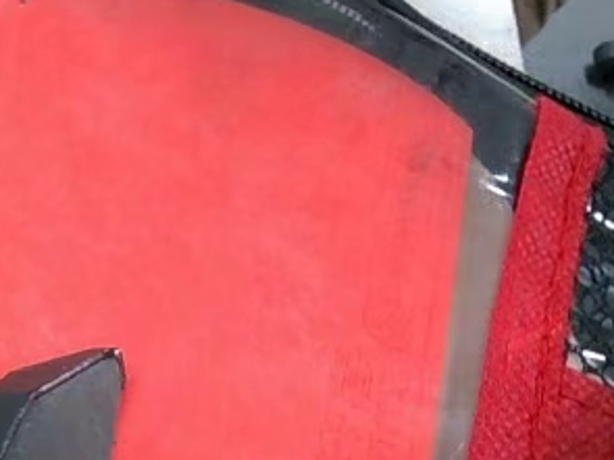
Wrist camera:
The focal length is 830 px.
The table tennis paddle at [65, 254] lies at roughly 12.1 cm from the camera.
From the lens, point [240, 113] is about 14.0 cm away.
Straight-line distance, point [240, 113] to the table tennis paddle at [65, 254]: 3.8 cm.
